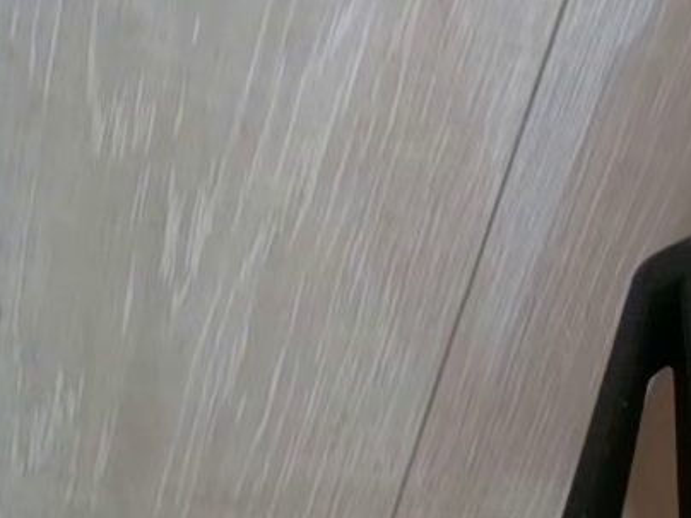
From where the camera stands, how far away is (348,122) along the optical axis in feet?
1.116

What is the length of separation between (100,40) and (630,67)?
152 mm

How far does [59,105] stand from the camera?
1.090 ft

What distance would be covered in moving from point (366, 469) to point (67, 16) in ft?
0.542

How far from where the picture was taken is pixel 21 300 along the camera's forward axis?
0.349 meters

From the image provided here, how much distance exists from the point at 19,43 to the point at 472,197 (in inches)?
5.15

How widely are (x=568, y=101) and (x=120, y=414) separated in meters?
0.168

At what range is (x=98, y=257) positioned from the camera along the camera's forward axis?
0.347m

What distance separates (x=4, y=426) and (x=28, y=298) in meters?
0.042

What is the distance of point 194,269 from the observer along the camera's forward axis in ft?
1.151

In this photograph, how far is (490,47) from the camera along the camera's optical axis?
33.6 centimetres

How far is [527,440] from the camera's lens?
1.254 feet

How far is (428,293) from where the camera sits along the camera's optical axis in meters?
0.361

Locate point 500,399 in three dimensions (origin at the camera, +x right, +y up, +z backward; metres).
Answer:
(0.053, -0.048, -0.376)

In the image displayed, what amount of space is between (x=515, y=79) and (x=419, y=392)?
0.353 ft

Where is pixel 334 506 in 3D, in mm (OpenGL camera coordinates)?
(-3, -84, -383)

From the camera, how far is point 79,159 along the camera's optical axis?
0.337 m

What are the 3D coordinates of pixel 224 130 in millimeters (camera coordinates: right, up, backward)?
(-32, 36, -338)
